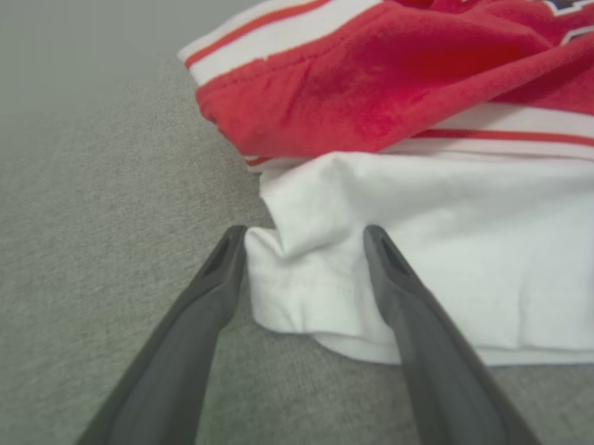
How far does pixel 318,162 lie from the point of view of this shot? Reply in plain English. The depth of pixel 318,162 is 0.095 meters.
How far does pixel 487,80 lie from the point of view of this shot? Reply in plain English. The depth of pixel 487,80 is 0.089 meters.
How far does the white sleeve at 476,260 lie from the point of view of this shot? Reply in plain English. The depth of the white sleeve at 476,260 is 0.092 meters.
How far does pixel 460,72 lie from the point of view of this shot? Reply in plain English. The depth of pixel 460,72 is 0.095 meters.
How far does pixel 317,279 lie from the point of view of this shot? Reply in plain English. The depth of pixel 317,279 is 0.098 meters.
